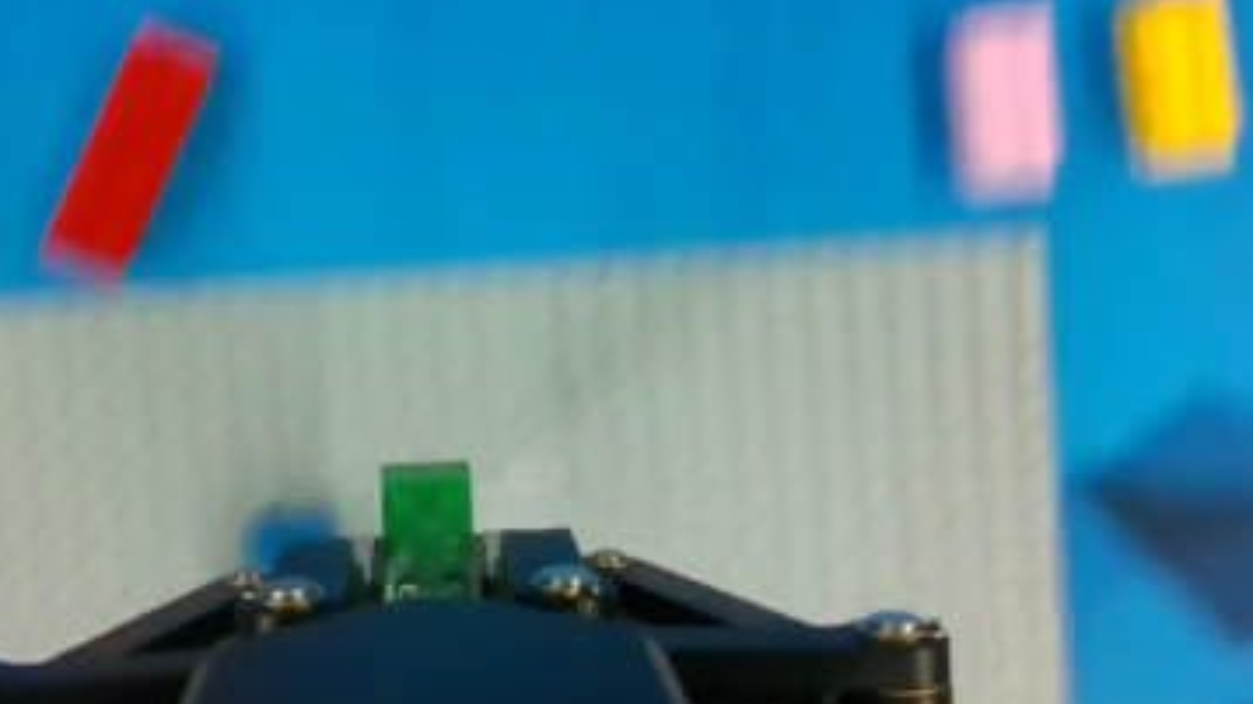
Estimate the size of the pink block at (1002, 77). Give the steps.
True span ≈ 3.9 cm
Edges: (997, 6), (1012, 201)
Span in pixels = √((1012 − 997)² + (201 − 6)²) = 196 px
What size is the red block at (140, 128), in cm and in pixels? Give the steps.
True span ≈ 4.9 cm
Edges: (79, 268), (184, 32)
Span in pixels = √((184 − 79)² + (268 − 32)²) = 258 px
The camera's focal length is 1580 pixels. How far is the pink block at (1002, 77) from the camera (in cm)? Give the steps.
Depth = focal length × true span / span in pixels = 1580 × 3.9 / 196 = 31.4 cm
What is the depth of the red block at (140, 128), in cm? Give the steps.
Depth = focal length × true span / span in pixels = 1580 × 4.9 / 258 = 30.0 cm
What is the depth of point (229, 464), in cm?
31.1
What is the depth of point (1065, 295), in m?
0.313
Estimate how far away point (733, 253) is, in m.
0.310
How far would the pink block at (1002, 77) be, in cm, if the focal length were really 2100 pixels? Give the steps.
Depth = focal length × true span / span in pixels = 2100 × 3.9 / 196 = 41.8 cm
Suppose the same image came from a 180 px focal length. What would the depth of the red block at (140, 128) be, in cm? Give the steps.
Depth = focal length × true span / span in pixels = 180 × 4.9 / 258 = 3.4 cm
